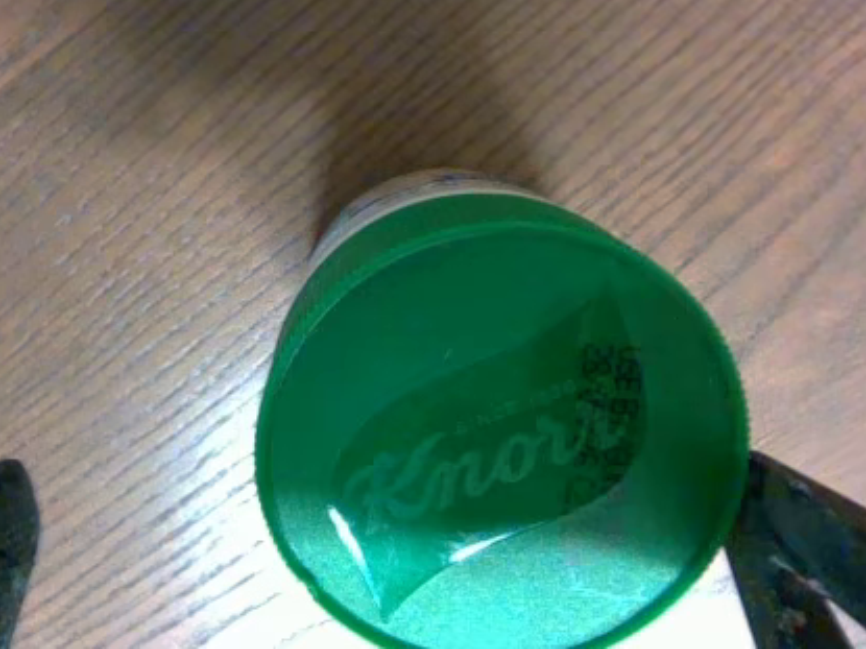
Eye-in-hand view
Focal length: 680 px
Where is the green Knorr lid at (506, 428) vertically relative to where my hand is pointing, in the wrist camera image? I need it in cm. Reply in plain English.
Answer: Approximately 1.7 cm up.
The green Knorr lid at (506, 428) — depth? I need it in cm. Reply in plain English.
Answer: About 8.6 cm.
